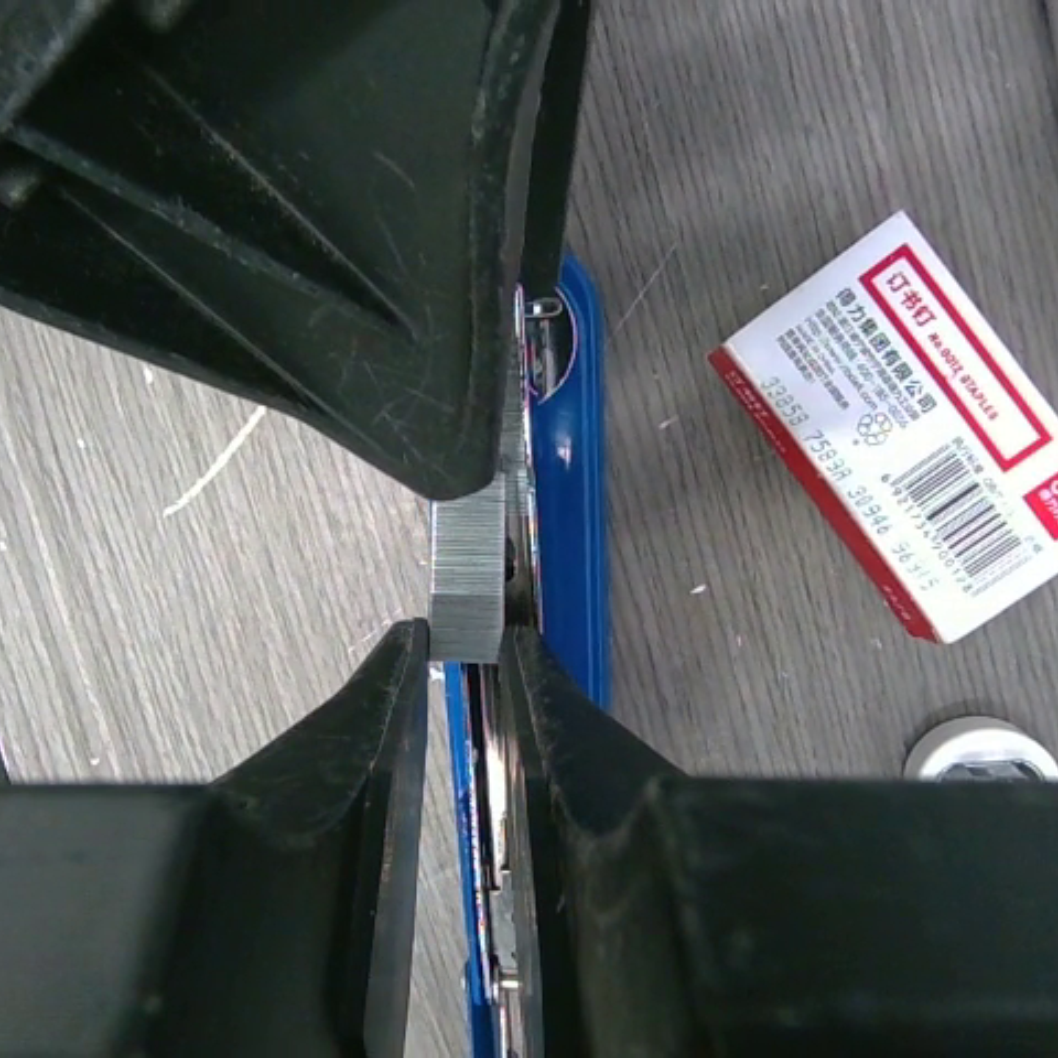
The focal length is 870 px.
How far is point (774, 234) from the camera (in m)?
0.166
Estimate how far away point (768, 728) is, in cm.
18.0
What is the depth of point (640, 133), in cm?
16.7
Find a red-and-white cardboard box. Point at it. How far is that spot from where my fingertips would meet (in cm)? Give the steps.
Where the fingertips would meet: at (464, 642), depth ≈ 14.9 cm
Red-and-white cardboard box: at (889, 395), depth ≈ 15.1 cm
Ahead = object depth − fingertip depth = 15.1 − 14.9 = 0.2 cm
Right of the fingertips ≈ 7.4 cm
Down from the fingertips ≈ -4.3 cm
Distance = √(ahead² + right² + down²) = √(0.2² + 7.4² + (-4.3)²) = 8.6 cm
